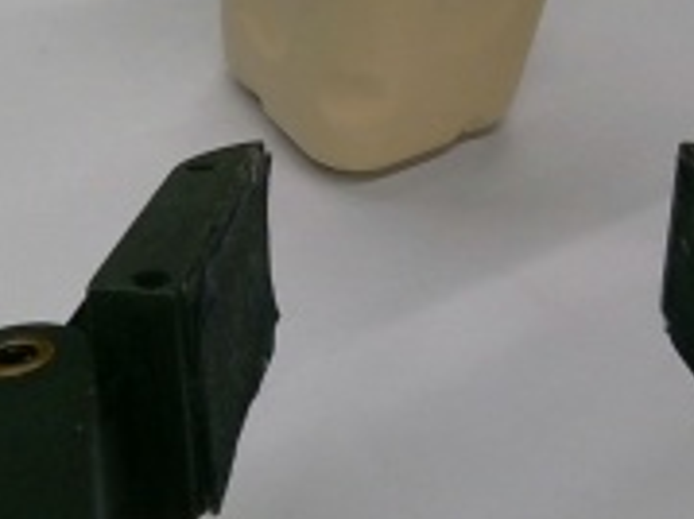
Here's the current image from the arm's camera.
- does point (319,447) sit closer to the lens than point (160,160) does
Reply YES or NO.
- YES.
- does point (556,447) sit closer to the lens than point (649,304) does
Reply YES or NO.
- YES.
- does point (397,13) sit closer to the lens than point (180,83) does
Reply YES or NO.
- YES.
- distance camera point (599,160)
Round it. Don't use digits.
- Twenty-eight centimetres.
